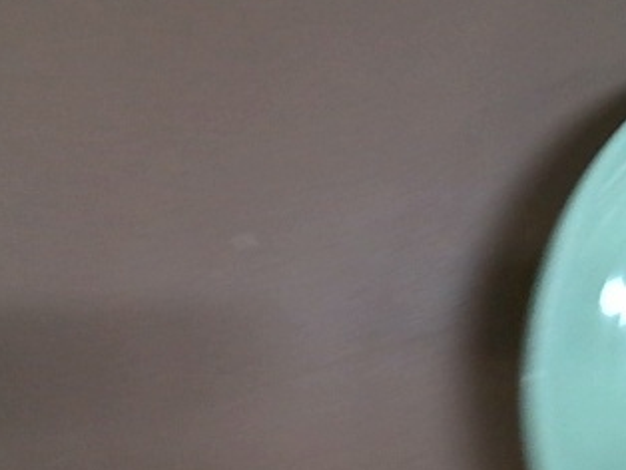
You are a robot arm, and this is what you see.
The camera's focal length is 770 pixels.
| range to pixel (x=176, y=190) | 21.3 cm |
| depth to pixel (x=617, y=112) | 23.5 cm |
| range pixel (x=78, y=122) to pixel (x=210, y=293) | 5.8 cm |
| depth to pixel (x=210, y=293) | 21.0 cm |
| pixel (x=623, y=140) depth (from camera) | 20.7 cm |
